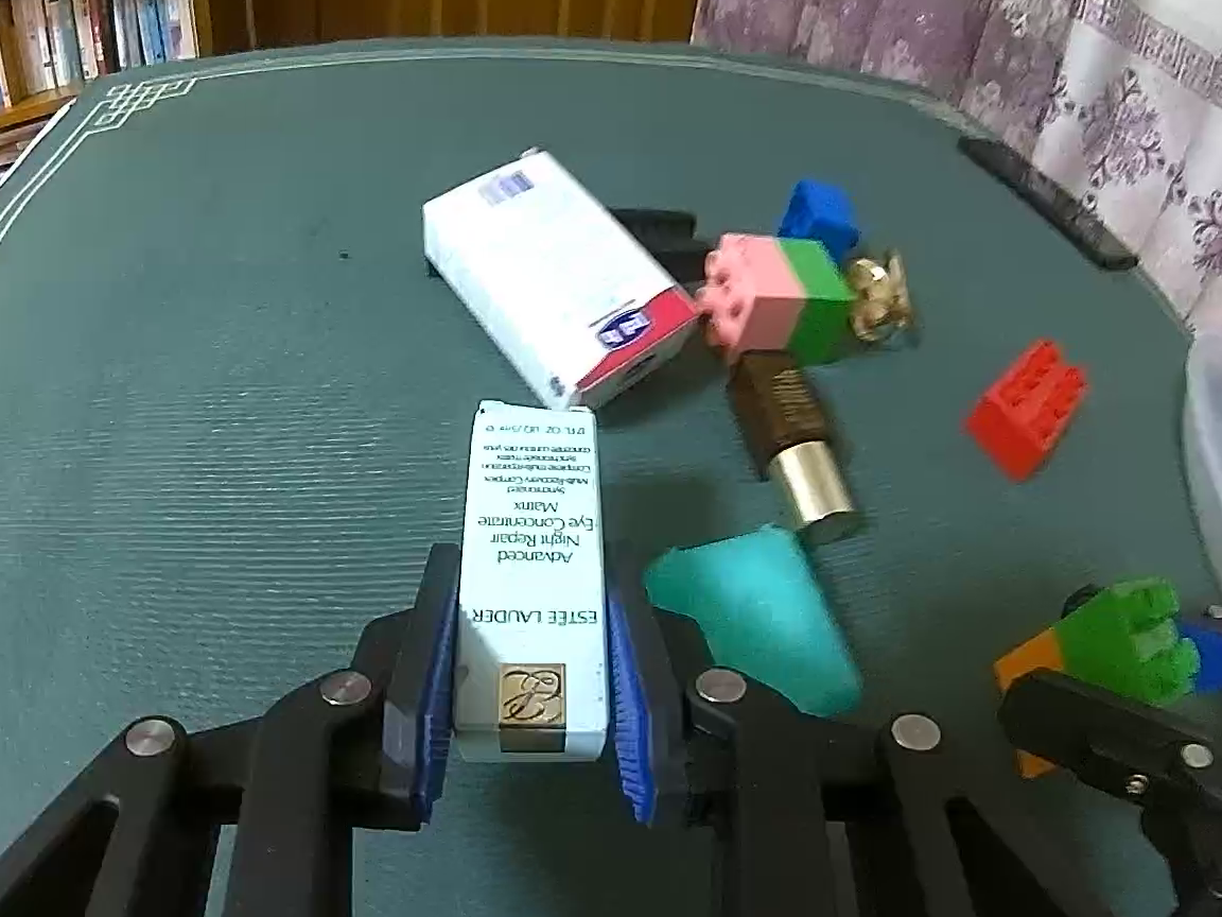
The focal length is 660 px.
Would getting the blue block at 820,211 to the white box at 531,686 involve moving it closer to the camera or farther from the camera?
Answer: closer
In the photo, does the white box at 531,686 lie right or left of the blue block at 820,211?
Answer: left
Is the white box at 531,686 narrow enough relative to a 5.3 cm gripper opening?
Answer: yes
